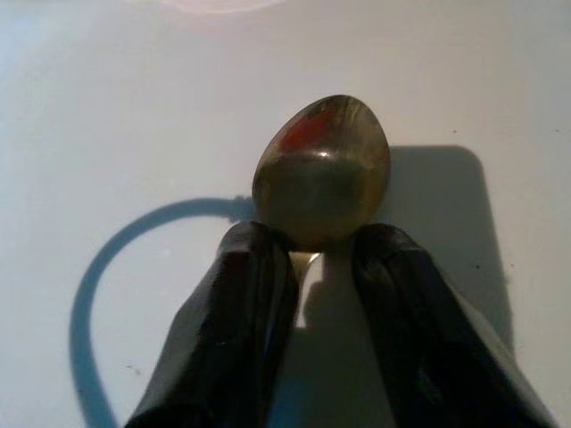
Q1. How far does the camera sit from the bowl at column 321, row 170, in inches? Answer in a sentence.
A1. The bowl at column 321, row 170 has a depth from the camera of 4.0 in.

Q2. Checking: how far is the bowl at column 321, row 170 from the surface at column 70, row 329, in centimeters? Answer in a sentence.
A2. The real-world distance between the bowl at column 321, row 170 and the surface at column 70, row 329 is approximately 8.2 cm.

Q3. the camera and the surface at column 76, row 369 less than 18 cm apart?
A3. yep

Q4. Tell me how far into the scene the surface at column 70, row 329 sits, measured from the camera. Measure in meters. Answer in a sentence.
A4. From where the picture was taken, the surface at column 70, row 329 is about 0.098 m away.

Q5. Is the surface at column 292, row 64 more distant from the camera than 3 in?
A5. yep

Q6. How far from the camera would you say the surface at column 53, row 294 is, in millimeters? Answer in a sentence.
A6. The surface at column 53, row 294 appears at a camera distance of 104 mm.

